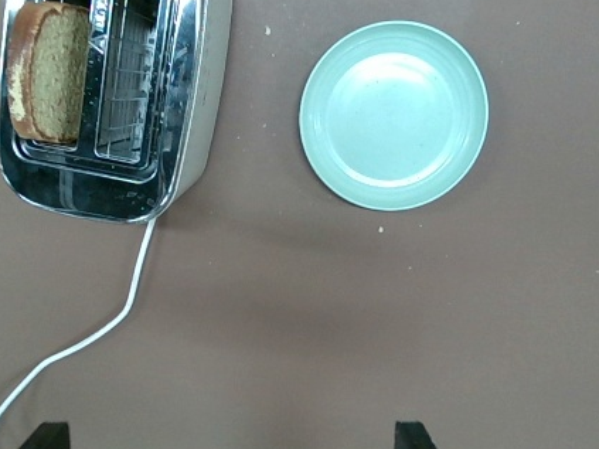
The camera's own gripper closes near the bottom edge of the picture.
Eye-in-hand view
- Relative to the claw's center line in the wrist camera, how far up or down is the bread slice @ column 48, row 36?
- up: 0.179 meters
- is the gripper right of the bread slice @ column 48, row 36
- yes
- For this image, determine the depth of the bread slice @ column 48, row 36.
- 0.397 meters
